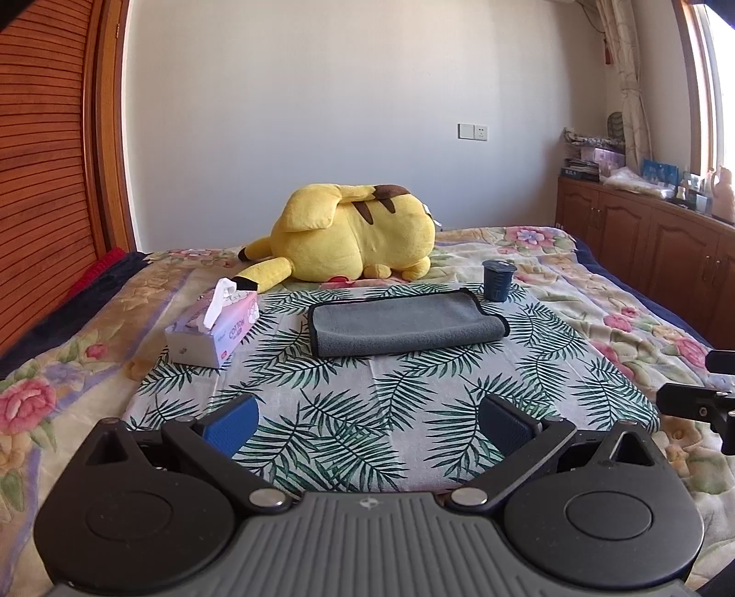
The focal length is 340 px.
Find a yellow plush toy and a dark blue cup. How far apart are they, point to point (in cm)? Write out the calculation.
Yellow plush toy: pixel (354, 234), depth ≈ 74.8 cm
Dark blue cup: pixel (497, 280), depth ≈ 60.5 cm
Offset in the image plane ≈ 29.6 cm
Depth offset = 74.8 − 60.5 = 14.3 cm
Total distance = √(offset in the image plane² + depth offset²) = √(29.6² + 14.3²) = 32.9 cm
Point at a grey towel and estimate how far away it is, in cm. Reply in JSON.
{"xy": [404, 325], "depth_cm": 51.9}
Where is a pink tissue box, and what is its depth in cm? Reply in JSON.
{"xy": [214, 329], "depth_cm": 41.8}
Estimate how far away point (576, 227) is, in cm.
163.3
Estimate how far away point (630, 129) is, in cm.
122.3
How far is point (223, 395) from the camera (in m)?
0.380
